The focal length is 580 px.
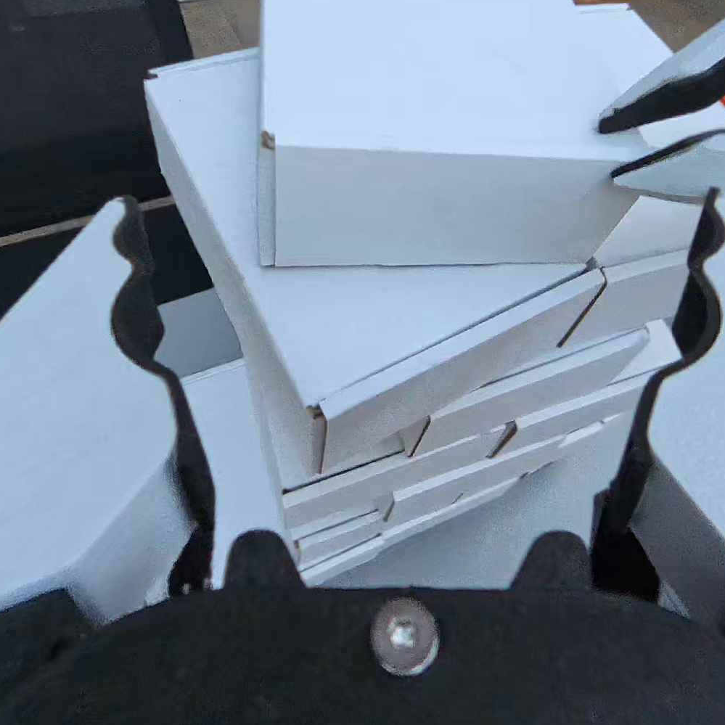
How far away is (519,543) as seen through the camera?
52.3 centimetres

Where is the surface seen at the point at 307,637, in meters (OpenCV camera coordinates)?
(-0.004, 0.022, 0.058)

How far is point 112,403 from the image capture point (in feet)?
0.272

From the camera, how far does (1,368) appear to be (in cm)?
9.0

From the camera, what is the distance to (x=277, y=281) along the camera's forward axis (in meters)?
0.178

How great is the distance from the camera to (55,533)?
0.234 feet

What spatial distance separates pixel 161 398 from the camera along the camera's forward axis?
8.3 centimetres

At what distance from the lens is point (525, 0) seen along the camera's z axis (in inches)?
6.54

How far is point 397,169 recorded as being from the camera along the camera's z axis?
14.1 centimetres

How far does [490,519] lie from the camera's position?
1.741 ft

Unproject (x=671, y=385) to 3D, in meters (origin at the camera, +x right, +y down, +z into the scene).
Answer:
(0.042, 0.002, 0.077)
